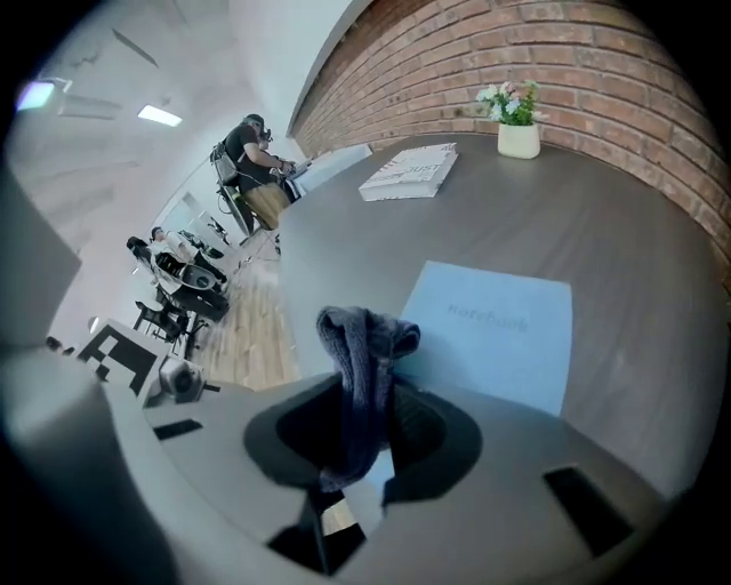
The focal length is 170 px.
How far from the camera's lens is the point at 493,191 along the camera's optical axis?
228 mm

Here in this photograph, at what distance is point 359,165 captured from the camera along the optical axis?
0.654 meters

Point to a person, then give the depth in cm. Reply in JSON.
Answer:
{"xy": [257, 142], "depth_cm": 93.1}

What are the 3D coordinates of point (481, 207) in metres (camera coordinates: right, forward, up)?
(0.180, 0.219, 0.125)

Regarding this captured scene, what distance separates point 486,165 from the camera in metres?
0.286

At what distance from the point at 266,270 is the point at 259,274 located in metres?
0.135

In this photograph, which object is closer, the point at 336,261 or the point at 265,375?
the point at 336,261

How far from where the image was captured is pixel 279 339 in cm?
132.2

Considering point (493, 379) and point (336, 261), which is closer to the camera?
point (493, 379)

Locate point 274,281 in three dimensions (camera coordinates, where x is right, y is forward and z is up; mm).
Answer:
(-1074, 1924, 84)

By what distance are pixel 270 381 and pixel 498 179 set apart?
5.165 ft

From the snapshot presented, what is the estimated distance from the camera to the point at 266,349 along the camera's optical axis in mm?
1321

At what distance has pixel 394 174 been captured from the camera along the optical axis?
33.5cm

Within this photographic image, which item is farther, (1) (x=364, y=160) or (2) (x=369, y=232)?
(1) (x=364, y=160)

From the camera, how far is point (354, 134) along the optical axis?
110.7 centimetres

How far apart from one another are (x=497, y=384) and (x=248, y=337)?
77.05 inches

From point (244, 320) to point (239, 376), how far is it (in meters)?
0.691

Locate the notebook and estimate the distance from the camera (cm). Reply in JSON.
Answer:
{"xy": [493, 333], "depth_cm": 12.0}

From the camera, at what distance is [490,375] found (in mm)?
104
